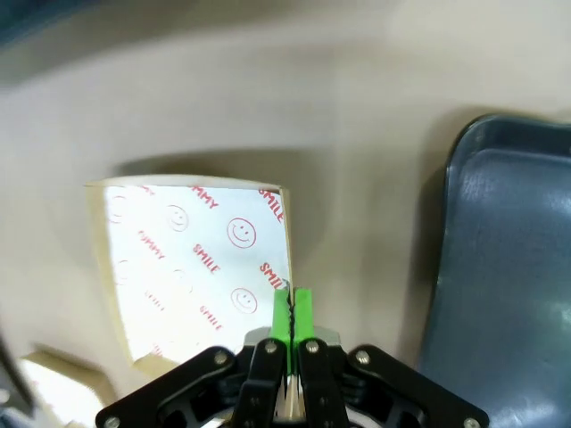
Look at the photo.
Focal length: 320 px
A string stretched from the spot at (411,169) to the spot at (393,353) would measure 13 cm.
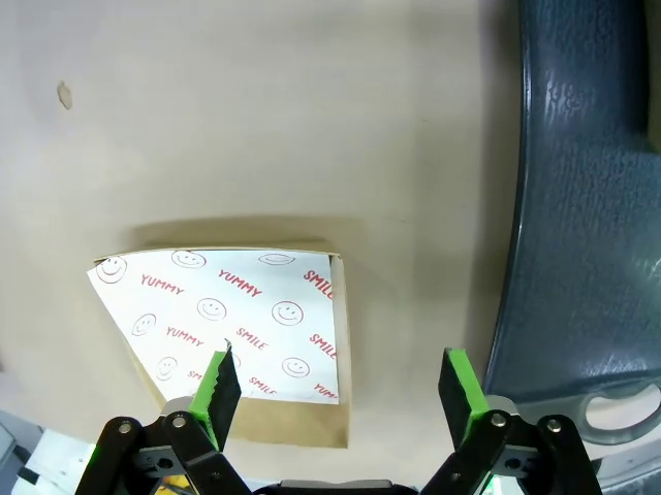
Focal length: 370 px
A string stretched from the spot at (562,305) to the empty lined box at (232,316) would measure 19 cm.
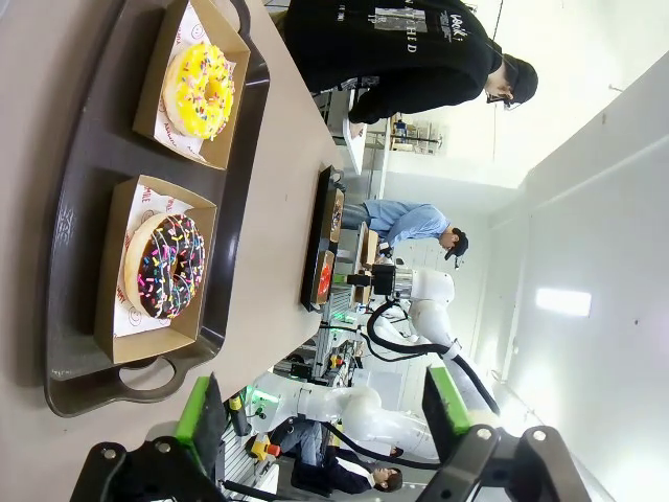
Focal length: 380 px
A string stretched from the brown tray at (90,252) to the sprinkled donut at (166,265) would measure 7 cm.
